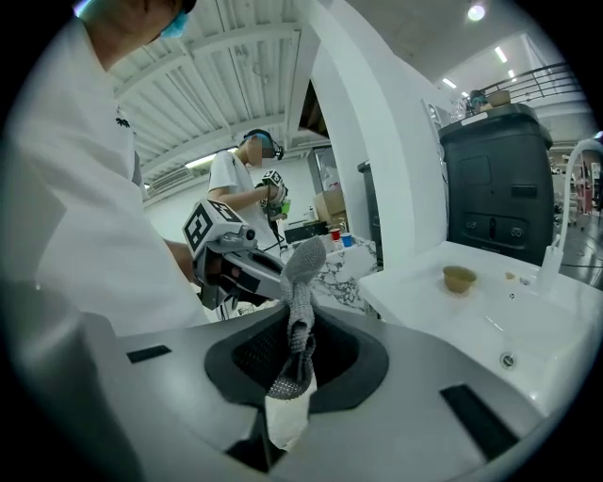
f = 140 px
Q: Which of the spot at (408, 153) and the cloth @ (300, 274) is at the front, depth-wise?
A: cloth @ (300, 274)
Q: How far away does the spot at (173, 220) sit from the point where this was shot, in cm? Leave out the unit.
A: 293.7
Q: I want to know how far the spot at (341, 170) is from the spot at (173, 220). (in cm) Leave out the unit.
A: 402.8
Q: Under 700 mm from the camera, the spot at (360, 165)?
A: nope
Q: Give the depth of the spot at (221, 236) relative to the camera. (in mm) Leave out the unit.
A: 173
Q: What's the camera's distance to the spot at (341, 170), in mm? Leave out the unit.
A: 1310
